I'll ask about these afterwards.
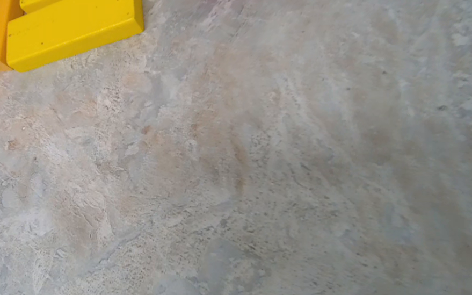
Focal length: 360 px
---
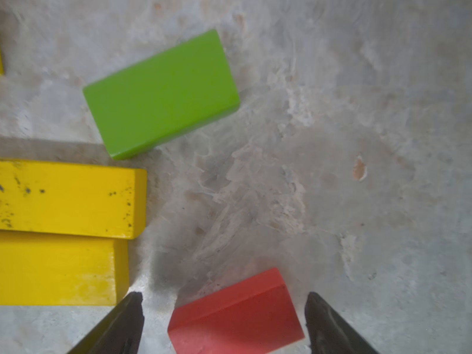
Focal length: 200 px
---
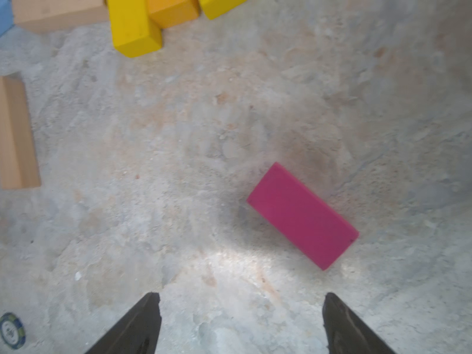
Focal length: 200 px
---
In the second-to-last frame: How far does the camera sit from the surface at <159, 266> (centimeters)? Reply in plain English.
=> The camera depth at the surface at <159, 266> is 10.3 cm.
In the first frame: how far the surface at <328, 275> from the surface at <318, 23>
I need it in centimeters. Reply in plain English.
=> Straight-line distance, the surface at <328, 275> to the surface at <318, 23>: 10.4 cm.
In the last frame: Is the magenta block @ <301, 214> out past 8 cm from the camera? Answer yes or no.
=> Yes
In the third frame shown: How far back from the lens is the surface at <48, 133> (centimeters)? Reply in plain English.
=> The surface at <48, 133> has a depth from the camera of 18.4 cm.
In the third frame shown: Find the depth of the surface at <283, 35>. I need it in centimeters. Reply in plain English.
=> The range from the camera to the surface at <283, 35> is 12.4 cm.
